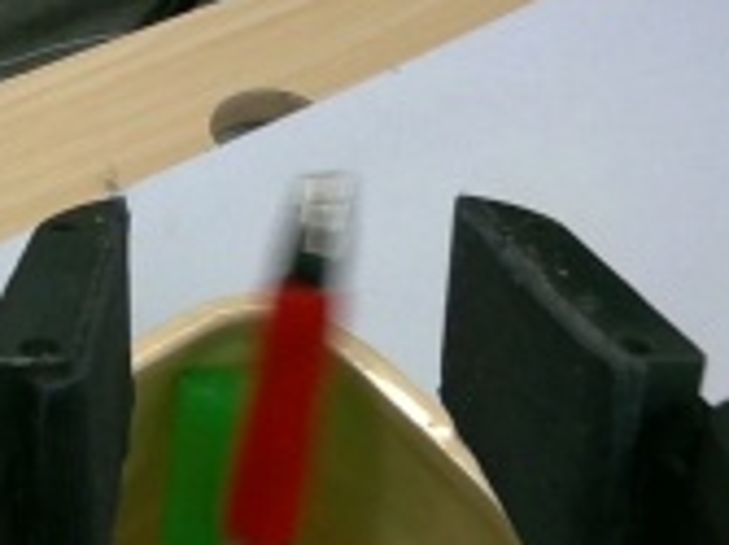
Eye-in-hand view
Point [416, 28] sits 44 centimetres from the camera.
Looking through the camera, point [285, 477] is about 12 centimetres away.
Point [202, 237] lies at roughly 31 centimetres from the camera.
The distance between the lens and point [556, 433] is 8 centimetres.
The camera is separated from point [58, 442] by 7 centimetres.
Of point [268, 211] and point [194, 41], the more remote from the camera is point [194, 41].
